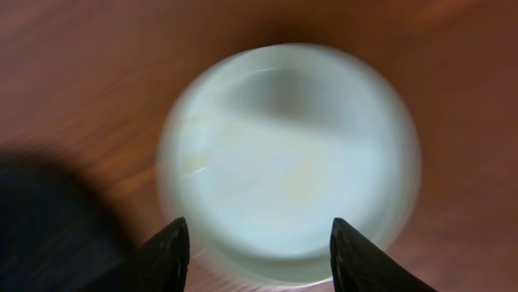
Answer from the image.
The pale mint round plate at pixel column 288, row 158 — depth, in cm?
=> 22.0 cm
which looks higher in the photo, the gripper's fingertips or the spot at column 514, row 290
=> the gripper's fingertips
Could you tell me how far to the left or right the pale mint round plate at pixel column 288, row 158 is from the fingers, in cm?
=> right by 2.6 cm
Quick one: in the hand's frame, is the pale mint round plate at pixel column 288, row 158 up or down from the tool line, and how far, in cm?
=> down by 3.1 cm
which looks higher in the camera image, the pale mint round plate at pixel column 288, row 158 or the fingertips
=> the pale mint round plate at pixel column 288, row 158
